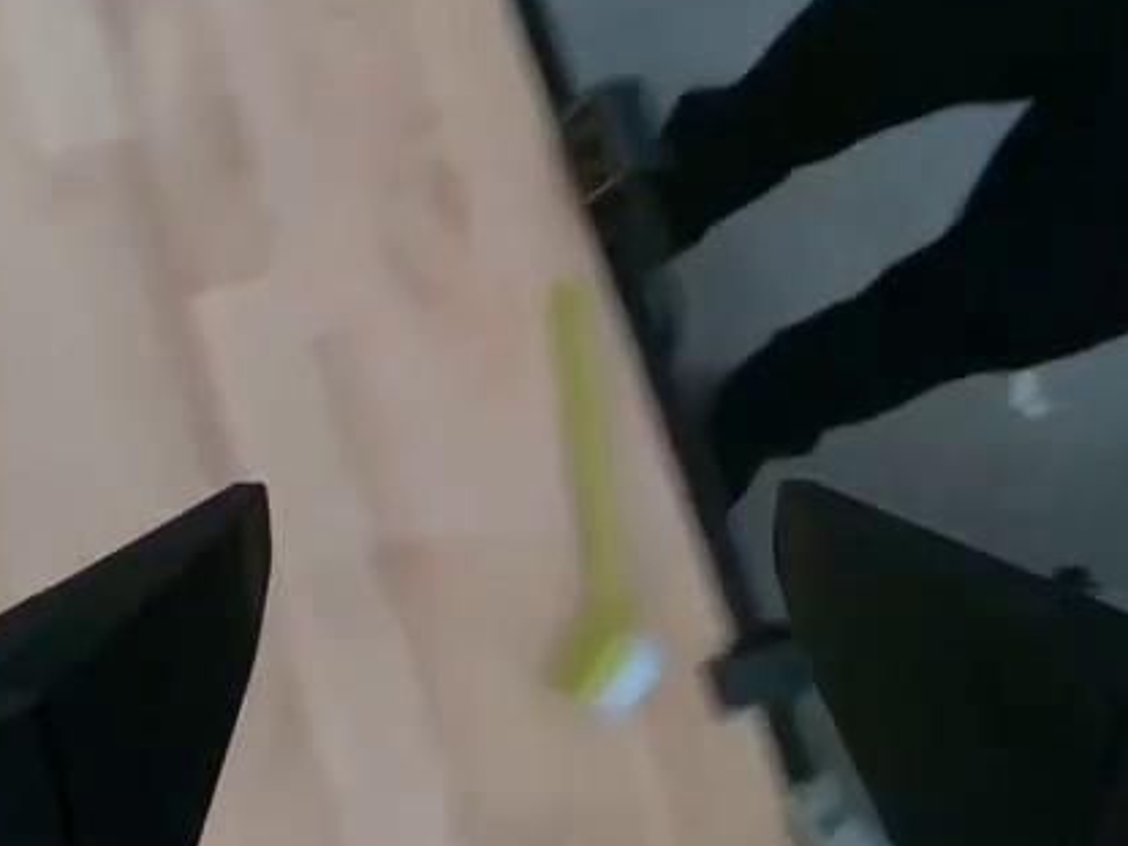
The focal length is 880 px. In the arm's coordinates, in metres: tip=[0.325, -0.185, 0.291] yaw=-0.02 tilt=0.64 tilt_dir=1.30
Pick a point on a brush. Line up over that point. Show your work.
Brush: at (585, 504)
Going straight down, the gripper lands at: (356, 597)
Gap right in the picture ~ 0.107 m
Gap up in the picture ~ 0.042 m
Picture right, in the arm's axes = (cos(yaw), sin(yaw)) = (cos(-0.02), sin(-0.02)) = (1.000, -0.020)
Picture up, in the arm's axes = (-sin(yaw), cos(yaw)) = (0.020, 1.000)
Move = gap right * picture right + gap up * picture up = 0.107 * (1.000, -0.020) + 0.042 * (0.020, 1.000) = (0.108, 0.040) m
Target = tip + move = (0.325, -0.185) + (0.108, 0.040) = (0.433, -0.145) m
Length of the move = sqrt(0.108**2 + 0.040**2) = 0.115 m
Lined up to begin with (within 0.02 m)? 0.115 >= 0.02, so no
